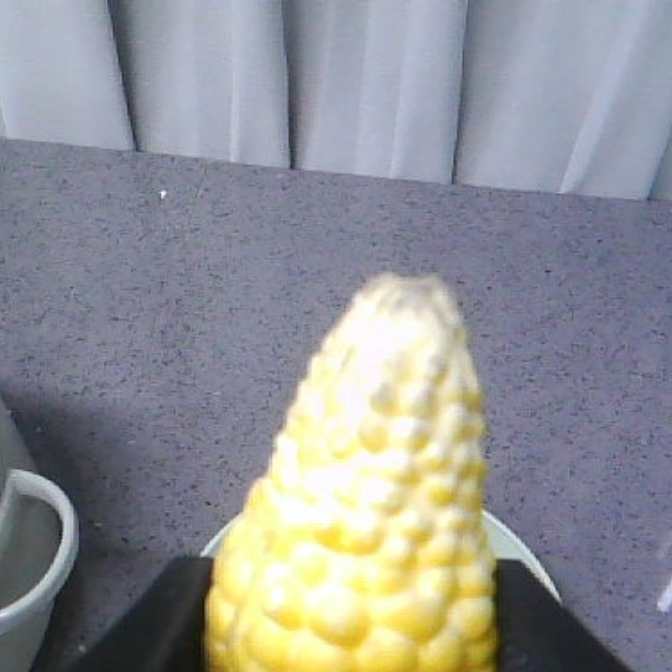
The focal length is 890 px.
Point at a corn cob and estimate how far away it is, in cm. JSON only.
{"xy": [348, 637], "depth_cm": 9.6}
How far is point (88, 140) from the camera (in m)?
0.70
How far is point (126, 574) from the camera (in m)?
0.47
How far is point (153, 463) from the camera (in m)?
0.52
